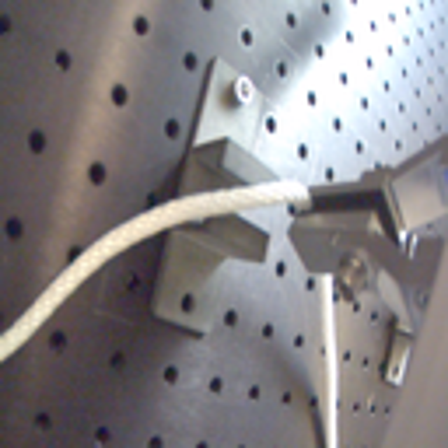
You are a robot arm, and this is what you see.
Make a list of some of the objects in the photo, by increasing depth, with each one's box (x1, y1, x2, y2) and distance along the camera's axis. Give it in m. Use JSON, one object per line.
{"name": "white cord", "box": [0, 182, 312, 364], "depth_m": 0.118}
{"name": "gray metal bracket", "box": [154, 60, 273, 336], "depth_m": 0.159}
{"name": "silver metal bolt", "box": [234, 74, 256, 105], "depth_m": 0.161}

